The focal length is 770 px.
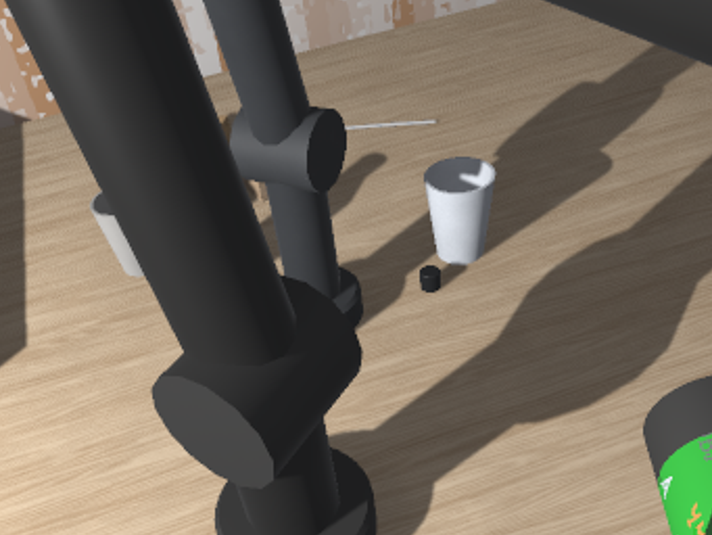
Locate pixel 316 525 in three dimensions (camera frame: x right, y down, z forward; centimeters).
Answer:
(-2.8, 17.9, 51.9)

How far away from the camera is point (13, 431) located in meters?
0.682

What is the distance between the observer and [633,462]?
591mm

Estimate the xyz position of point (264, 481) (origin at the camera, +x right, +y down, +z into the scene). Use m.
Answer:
(-0.054, 0.126, 0.440)

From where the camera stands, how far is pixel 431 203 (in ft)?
2.546

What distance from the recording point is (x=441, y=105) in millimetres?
1095

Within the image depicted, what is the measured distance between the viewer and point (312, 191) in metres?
0.640

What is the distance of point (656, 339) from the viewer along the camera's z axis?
2.277 ft

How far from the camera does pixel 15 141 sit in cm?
116.0

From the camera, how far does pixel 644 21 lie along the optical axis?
20.9 centimetres

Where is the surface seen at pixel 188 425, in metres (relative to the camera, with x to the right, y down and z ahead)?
(-0.100, 0.094, 0.449)

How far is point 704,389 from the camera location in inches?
17.80
